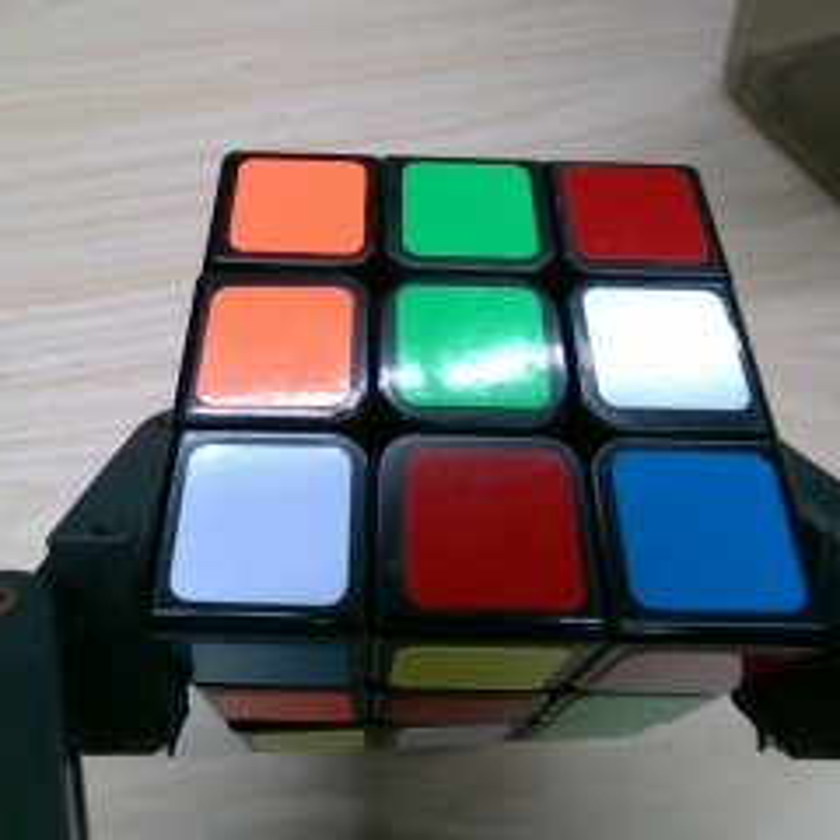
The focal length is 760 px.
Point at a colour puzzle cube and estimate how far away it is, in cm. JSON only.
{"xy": [477, 554], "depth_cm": 6.5}
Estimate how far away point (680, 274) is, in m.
0.080
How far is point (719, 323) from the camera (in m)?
0.077
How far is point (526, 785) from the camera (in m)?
0.128
